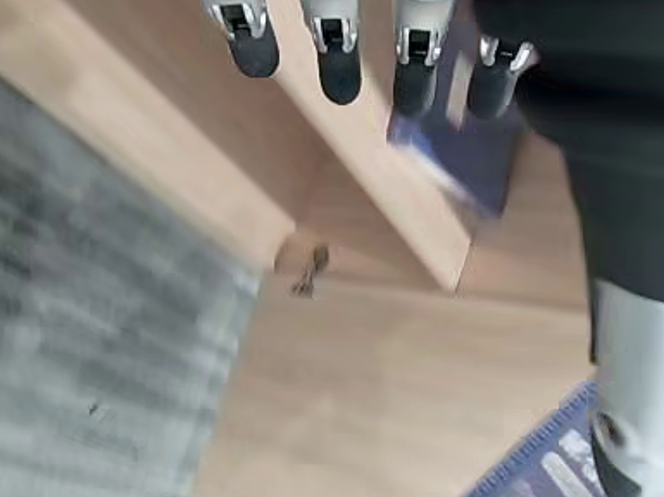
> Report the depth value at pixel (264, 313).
about 99.7 cm
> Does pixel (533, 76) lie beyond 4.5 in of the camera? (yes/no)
no
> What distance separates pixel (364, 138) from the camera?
about 58.1 cm
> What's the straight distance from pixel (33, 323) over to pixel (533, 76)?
about 83.3 cm
